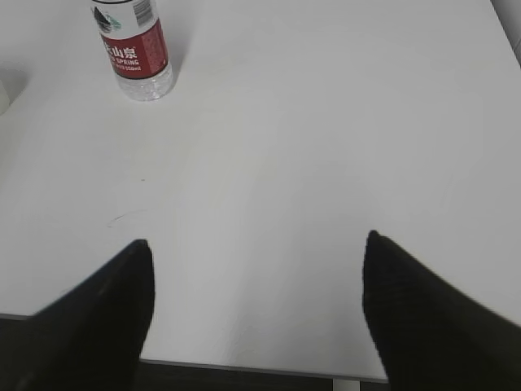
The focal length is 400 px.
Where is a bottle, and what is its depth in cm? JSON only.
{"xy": [129, 24], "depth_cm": 38.2}
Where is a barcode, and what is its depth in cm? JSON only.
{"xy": [143, 11], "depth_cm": 38.2}
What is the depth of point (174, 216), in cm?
37.6
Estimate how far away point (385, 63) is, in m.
0.496
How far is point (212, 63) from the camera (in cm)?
50.6
